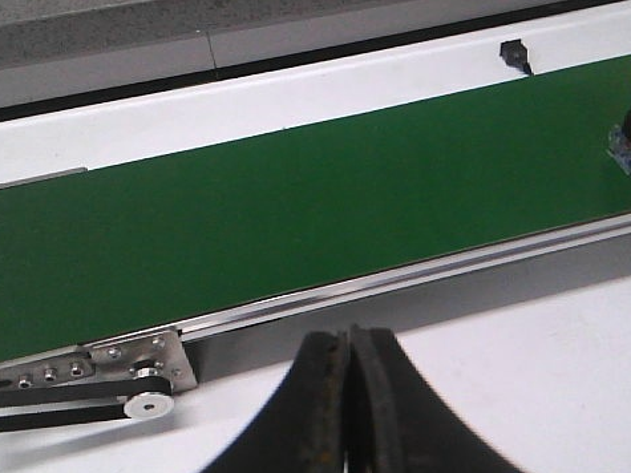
Input: What depth does the camera see the point at (57, 254) at?
A) 68 centimetres
B) 42 centimetres
C) 108 centimetres
D) 27 centimetres
Output: B) 42 centimetres
Input: How far is the point at (476, 451) from where the picture was taken?
A) 14 centimetres
B) 8 centimetres
Output: B) 8 centimetres
Input: does the point at (403, 447) exceed 4.4 centimetres in distance from the camera
A) Yes
B) No
Output: A) Yes
Input: Between the point at (530, 245) and the point at (379, 63), which is at greater depth?
A) the point at (530, 245)
B) the point at (379, 63)
Output: B) the point at (379, 63)
Input: Farther one, the point at (367, 257) or the point at (443, 5)?
A) the point at (367, 257)
B) the point at (443, 5)
Output: B) the point at (443, 5)
Input: Next, the distance between the point at (476, 451) and the point at (57, 254).
A) 85 centimetres
B) 39 centimetres
Output: B) 39 centimetres
